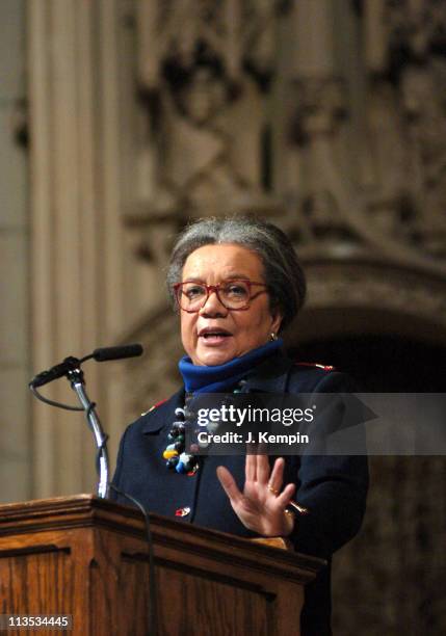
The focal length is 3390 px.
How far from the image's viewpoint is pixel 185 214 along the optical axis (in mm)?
13148

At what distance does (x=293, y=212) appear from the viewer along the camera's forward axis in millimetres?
13055

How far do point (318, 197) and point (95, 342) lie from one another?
103 cm

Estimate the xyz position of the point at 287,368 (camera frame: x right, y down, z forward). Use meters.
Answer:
(0.14, 0.11, 7.12)

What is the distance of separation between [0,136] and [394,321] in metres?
1.80

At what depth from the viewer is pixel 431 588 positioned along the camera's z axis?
13.4 meters

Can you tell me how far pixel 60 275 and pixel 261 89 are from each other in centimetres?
113

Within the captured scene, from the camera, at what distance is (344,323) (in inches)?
525

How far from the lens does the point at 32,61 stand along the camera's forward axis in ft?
44.0

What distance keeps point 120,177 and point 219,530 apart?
687 cm

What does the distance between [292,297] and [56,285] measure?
231 inches

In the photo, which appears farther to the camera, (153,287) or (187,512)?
(153,287)

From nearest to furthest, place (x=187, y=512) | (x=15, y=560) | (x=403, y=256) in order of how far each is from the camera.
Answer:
(x=15, y=560) → (x=187, y=512) → (x=403, y=256)

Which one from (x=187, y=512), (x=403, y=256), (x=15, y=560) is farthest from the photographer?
(x=403, y=256)

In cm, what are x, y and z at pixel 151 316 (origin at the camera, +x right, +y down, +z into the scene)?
(-28, -1, 1310)

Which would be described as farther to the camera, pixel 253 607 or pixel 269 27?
pixel 269 27

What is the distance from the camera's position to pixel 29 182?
13.6 meters

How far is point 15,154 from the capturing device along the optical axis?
13.7 metres

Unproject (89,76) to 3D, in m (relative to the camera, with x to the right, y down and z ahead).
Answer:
(-0.53, -0.95, 13.38)

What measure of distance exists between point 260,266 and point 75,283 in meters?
5.90

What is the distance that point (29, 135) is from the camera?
13461 mm

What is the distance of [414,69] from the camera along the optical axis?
43.5 feet

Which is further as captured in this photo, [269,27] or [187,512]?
[269,27]
